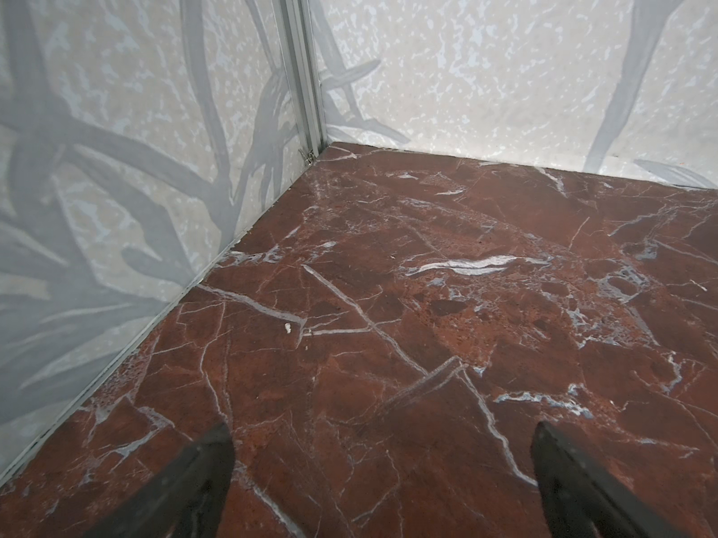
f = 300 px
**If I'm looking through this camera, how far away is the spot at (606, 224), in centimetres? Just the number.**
27.5

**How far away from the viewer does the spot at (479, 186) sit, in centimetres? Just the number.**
33.5

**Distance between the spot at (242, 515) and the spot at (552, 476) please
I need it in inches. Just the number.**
5.9

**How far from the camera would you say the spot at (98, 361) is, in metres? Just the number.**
0.273

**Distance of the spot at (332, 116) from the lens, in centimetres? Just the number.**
46.0

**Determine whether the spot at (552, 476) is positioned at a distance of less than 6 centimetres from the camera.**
no

